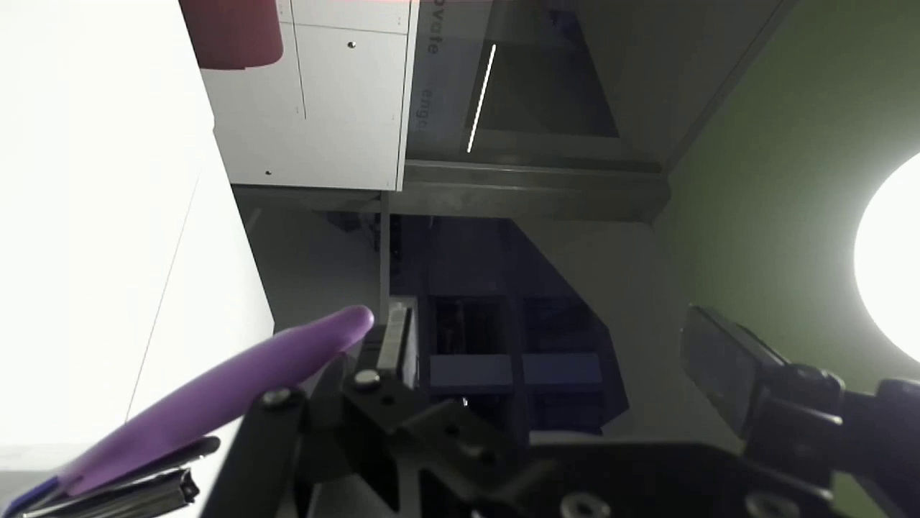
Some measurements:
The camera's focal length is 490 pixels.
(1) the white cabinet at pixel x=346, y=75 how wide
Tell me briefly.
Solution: Approximately 34.2 cm.
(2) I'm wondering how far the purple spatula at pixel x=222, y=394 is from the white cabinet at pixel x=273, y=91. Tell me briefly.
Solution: Roughly 172.1 cm.
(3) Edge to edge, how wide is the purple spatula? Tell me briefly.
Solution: Around 2.3 cm across.
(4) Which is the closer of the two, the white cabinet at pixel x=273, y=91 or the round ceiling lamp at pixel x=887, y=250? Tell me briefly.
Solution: The round ceiling lamp is nearer.
